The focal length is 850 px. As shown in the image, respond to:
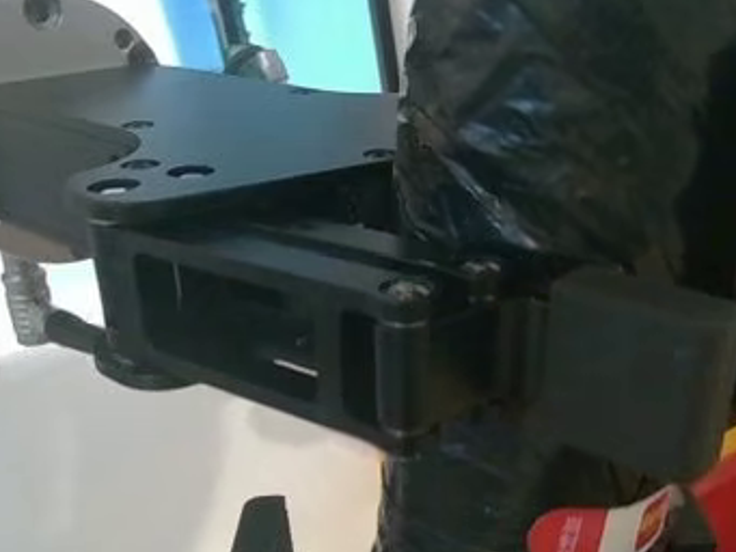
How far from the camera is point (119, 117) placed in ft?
0.479

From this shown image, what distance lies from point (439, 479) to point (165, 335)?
39 mm

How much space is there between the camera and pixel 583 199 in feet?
0.297

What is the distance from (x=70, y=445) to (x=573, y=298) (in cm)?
52.8

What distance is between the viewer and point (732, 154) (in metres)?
0.091

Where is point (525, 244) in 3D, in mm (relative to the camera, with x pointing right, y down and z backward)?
(18, -3, -94)

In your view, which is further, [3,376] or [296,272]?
[3,376]

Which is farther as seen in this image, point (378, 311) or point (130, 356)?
point (130, 356)

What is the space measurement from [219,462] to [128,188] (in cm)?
42.3

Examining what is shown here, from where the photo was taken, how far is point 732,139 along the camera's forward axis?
9.1 cm

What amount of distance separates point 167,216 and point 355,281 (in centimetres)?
2.9

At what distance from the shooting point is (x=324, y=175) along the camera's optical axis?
0.113 meters

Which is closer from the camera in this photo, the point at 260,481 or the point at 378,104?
the point at 378,104

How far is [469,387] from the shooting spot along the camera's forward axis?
0.304 ft

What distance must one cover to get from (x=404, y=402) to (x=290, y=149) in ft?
0.160

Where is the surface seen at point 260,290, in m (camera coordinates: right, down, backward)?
(-0.012, 0.002, -0.101)

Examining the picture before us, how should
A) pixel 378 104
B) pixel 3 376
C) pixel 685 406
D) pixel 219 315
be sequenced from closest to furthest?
pixel 685 406, pixel 219 315, pixel 378 104, pixel 3 376

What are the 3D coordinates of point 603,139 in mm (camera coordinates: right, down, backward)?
(24, -14, -88)

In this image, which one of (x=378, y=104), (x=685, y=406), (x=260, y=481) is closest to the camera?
(x=685, y=406)

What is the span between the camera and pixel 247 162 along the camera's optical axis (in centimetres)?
11.7

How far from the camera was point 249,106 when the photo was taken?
15.0 centimetres

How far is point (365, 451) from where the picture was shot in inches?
19.41

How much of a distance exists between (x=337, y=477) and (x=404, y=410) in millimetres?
405
